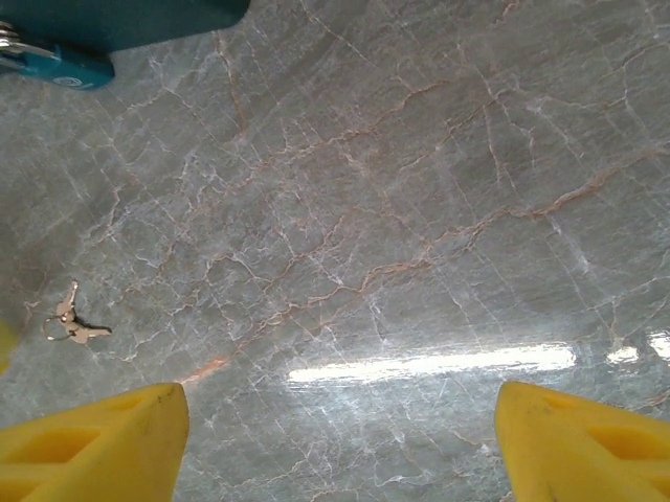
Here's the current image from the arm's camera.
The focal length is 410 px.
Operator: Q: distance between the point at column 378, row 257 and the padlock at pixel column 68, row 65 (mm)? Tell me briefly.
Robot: ~147 mm
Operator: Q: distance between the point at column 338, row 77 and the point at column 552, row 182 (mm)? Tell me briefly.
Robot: ~84 mm
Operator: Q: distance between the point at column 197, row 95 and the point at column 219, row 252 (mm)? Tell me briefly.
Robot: ~68 mm
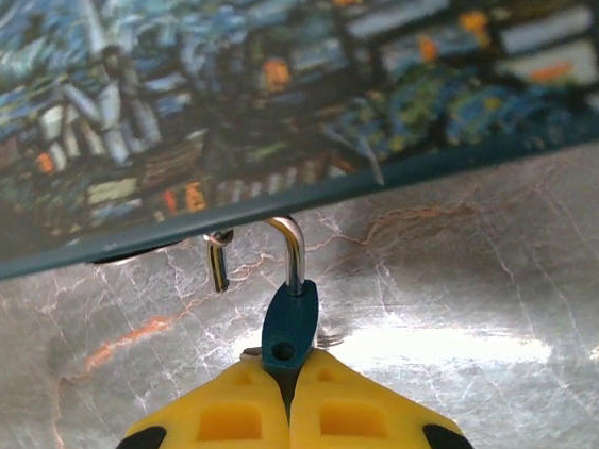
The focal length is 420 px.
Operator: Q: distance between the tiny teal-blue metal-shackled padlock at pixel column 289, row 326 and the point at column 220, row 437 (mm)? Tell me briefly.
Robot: ~26 mm
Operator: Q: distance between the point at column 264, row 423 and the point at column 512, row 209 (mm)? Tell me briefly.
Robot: ~81 mm
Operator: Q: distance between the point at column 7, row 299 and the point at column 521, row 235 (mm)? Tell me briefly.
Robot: ~204 mm
